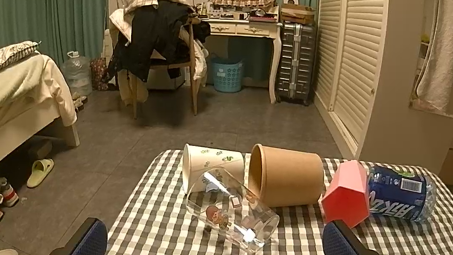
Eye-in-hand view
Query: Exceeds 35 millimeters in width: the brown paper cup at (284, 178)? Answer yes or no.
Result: yes
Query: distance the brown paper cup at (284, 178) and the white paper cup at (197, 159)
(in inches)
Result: 4.8 inches or so.
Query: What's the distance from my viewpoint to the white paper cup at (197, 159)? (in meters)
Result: Roughly 0.361 meters.
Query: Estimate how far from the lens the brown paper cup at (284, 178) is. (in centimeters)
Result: It's about 32.3 centimeters away.
